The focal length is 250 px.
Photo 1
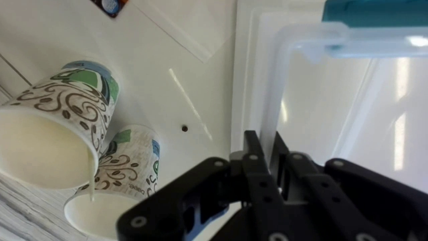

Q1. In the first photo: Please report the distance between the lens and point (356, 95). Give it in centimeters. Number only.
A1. 29.0

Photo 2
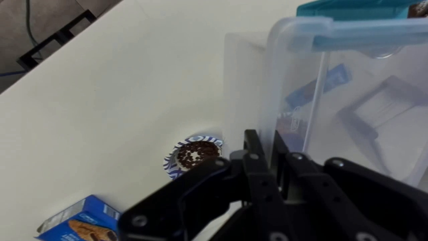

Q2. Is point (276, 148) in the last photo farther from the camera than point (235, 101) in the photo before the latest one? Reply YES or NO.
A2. NO.

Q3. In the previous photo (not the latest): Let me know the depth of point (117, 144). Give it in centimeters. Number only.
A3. 28.4

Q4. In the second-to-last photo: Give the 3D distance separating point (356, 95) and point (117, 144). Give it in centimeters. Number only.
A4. 28.7

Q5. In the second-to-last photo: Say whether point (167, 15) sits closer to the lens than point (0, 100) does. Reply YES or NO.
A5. YES.

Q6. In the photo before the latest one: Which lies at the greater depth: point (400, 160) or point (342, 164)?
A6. point (400, 160)

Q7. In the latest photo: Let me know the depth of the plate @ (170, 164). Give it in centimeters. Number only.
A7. 52.6

